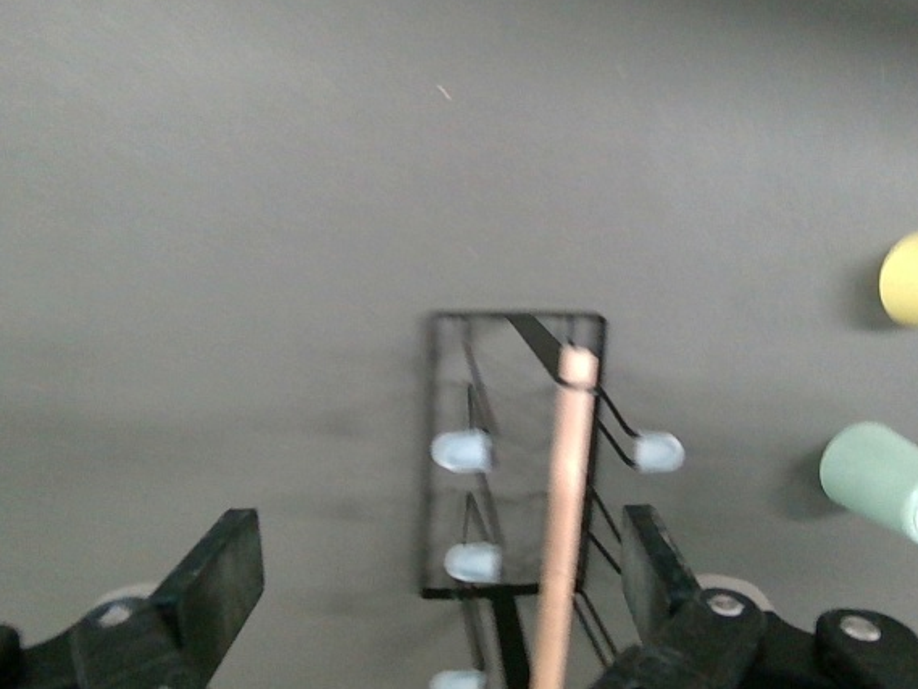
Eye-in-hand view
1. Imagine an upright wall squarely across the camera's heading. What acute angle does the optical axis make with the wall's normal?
77°
